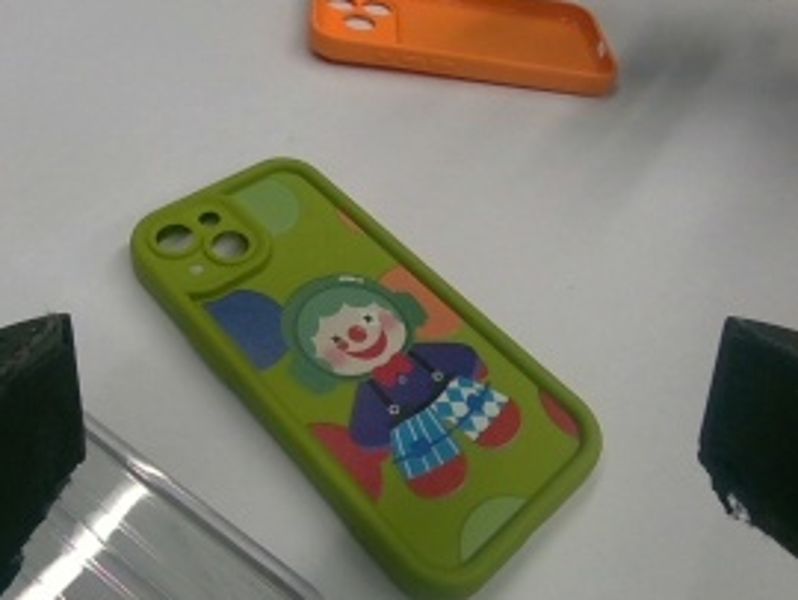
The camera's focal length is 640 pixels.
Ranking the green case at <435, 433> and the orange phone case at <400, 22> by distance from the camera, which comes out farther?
the orange phone case
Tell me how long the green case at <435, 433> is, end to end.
15.0 cm
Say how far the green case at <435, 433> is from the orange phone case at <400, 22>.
23.8 cm
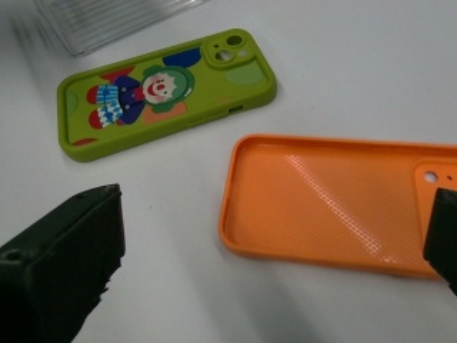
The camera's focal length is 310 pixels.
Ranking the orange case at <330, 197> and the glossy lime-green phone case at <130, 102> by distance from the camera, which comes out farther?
the glossy lime-green phone case
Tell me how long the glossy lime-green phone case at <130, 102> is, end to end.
14.9 cm
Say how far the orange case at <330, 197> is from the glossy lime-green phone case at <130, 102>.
14.9 cm
